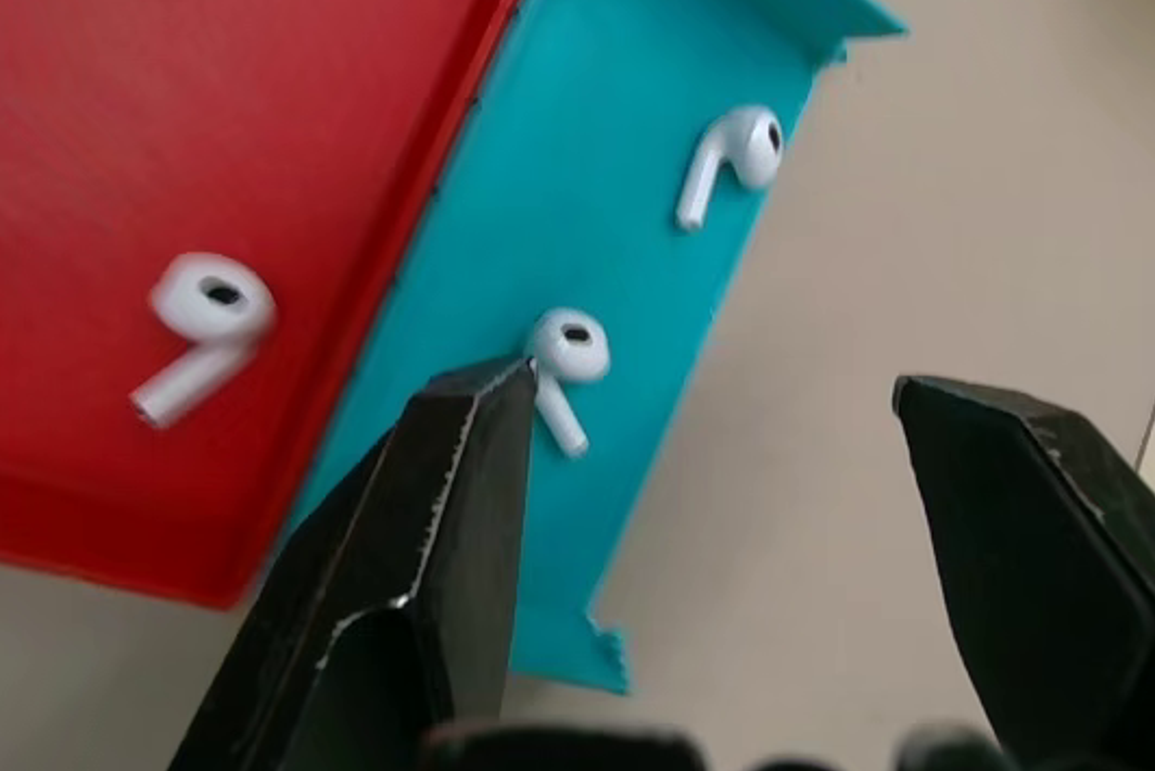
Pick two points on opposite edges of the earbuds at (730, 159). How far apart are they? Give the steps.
Actual size ≈ 2.3 cm
Opposite edges: (685, 185), (782, 131)
Size in the image = √((782 - 685)² + (185 - 131)²) = 111 px
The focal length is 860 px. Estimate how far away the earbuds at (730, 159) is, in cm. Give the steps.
Depth = focal length × actual size / size in the image = 860 × 2.3 / 111 = 17.8 cm
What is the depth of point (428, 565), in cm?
6.2
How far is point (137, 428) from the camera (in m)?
0.141
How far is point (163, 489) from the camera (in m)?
0.144
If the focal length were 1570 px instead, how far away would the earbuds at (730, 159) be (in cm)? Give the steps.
Depth = focal length × actual size / size in the image = 1570 × 2.3 / 111 = 32.5 cm
